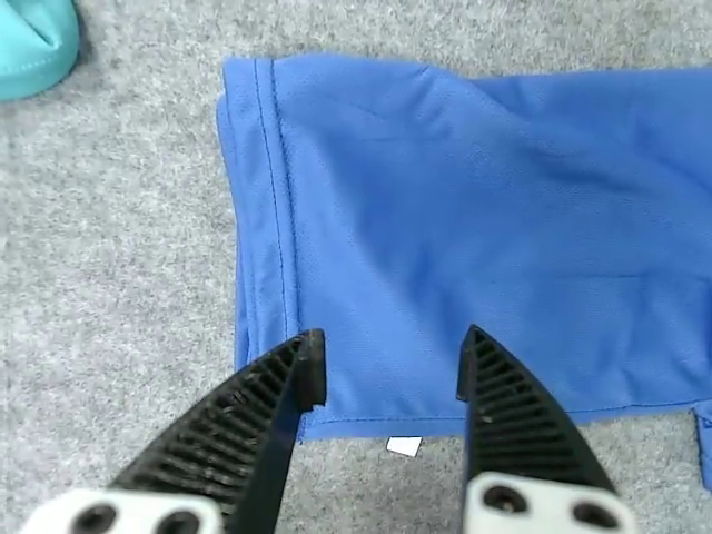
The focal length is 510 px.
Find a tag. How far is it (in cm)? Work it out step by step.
Pixel: (403, 446)
Endpoints: (386, 447), (418, 447)
Size in the image = 418 - 386 = 32 px
Physical size ≈ 1.4 cm
Distance from the camera = focal length × physical size / size in the image = 510 × 1.4 / 32 = 22.3 cm
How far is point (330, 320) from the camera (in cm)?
21.2
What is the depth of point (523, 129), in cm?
20.7
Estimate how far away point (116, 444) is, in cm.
21.5
